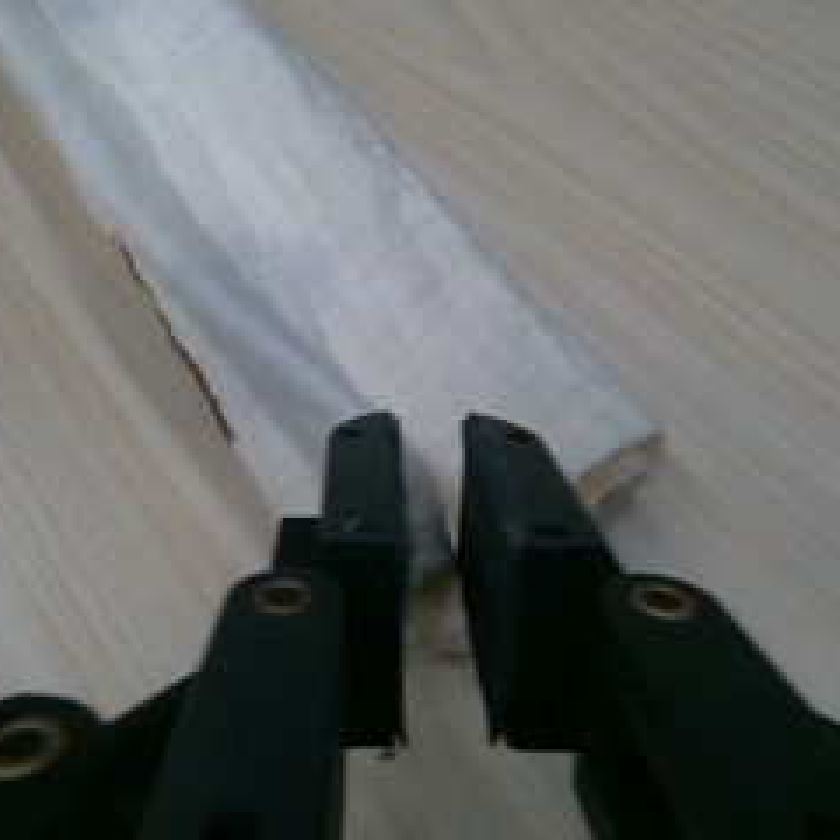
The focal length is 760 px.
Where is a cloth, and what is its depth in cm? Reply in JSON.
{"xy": [313, 229], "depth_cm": 15.6}
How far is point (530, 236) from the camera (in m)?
0.176
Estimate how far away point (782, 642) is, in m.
0.130
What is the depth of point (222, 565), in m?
0.143
